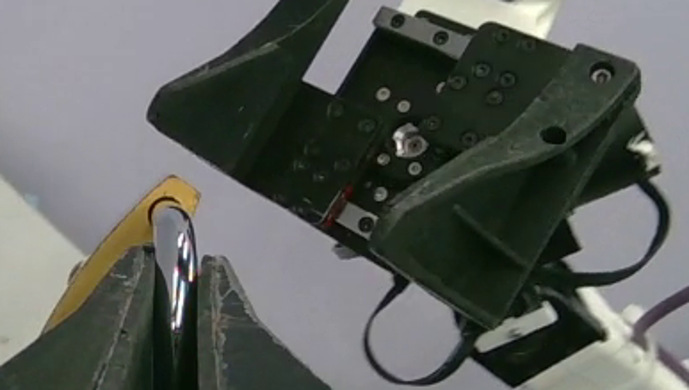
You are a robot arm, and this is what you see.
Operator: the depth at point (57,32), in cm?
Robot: 86.6 centimetres
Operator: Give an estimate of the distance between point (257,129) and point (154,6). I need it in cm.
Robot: 59.4 centimetres
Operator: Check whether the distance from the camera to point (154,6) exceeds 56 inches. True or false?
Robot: false
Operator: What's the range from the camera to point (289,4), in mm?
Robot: 309 millimetres
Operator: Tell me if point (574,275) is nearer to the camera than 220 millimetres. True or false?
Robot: false
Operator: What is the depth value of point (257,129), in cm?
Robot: 29.7 centimetres
